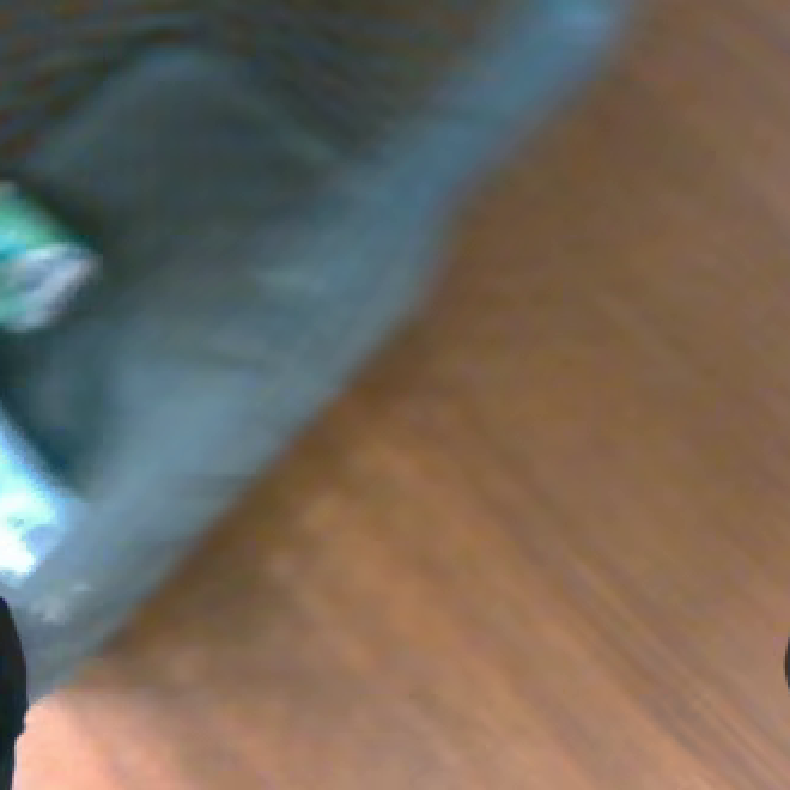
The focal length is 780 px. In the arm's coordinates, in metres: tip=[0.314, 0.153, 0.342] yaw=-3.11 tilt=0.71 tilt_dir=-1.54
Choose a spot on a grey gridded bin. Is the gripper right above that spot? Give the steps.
Grey gridded bin: pixel (252, 92)
Going straight down, the gripper lands at: (409, 583)
Offset right in the picture: about -0.082 m
Offset up in the picture: about 0.236 m
Picture right, in the arm's axes = (cos(yaw), sin(yaw)) = (cos(-3.11), sin(-3.11)) = (-1.000, -0.032)
Picture up, in the arm's axes = (-sin(yaw), cos(yaw)) = (0.032, -1.000)
Move = offset right * picture right + offset up * picture up = -0.082 * (-1.000, -0.032) + 0.236 * (0.032, -1.000) = (0.090, -0.233) m
New position = tip + move = (0.314, 0.153) + (0.090, -0.233) = (0.404, -0.080) m
Length of the move = sqrt(0.090^2 + (-0.233)^2) = 0.250 m
Lined up (within 0.02 m)? 0.250 >= 0.02, so no
